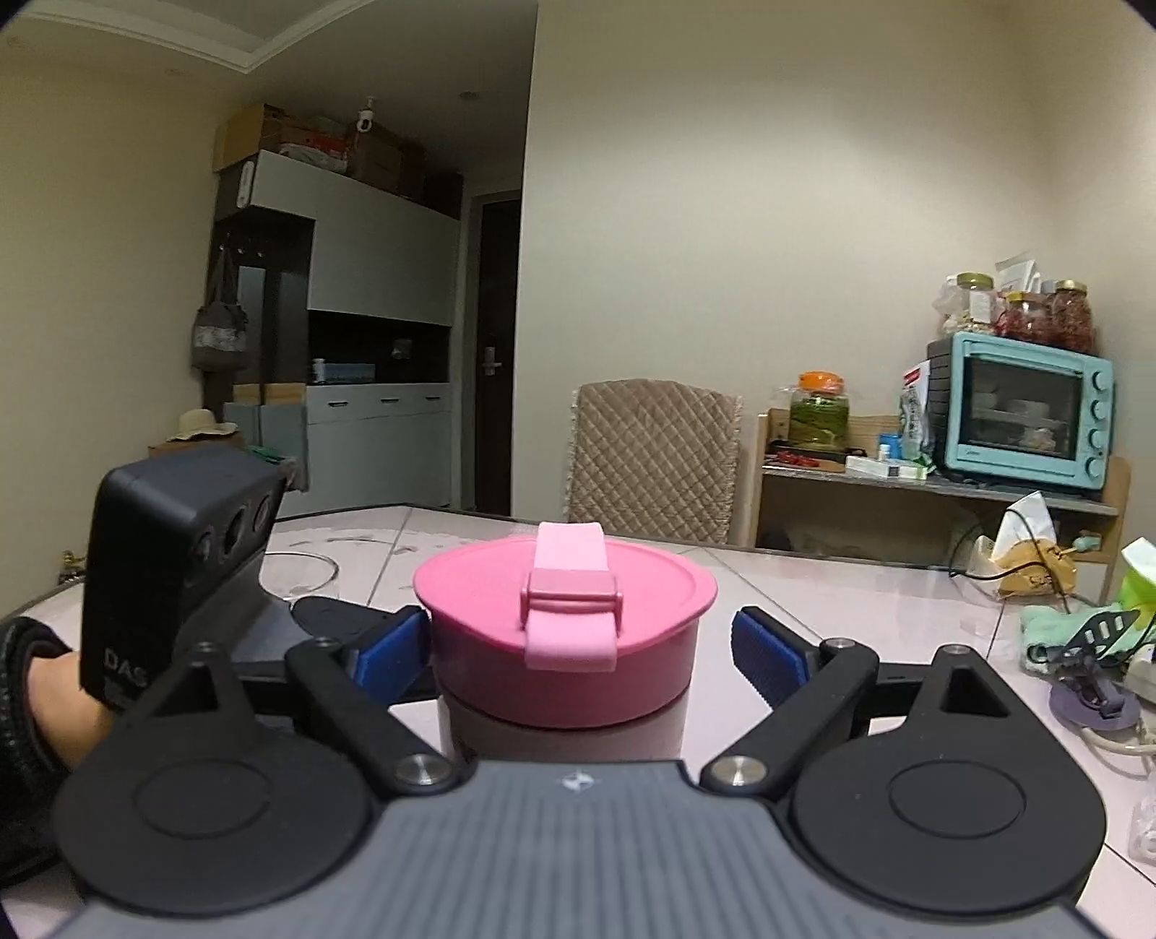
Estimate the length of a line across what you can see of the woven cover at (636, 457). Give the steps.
Physical size ≈ 40.8 cm
Endpoints: (571, 452), (736, 465)
Apparent size = sqrt((736 - 571)^2 + (465 - 452)^2) = 166 px
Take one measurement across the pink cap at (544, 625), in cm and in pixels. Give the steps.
Physical size ≈ 6.6 cm
Endpoints: (433, 625), (696, 625)
Apparent size = 696 - 433 = 263 px
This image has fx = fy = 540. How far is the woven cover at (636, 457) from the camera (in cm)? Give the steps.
Depth = focal length * physical size / apparent size = 540 * 40.8 / 166 = 132.7 cm
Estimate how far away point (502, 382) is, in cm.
320.4
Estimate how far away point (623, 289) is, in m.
1.415
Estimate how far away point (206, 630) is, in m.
0.125
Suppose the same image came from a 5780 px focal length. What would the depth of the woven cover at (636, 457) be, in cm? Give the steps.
Depth = focal length * physical size / apparent size = 5780 * 40.8 / 166 = 1420.6 cm
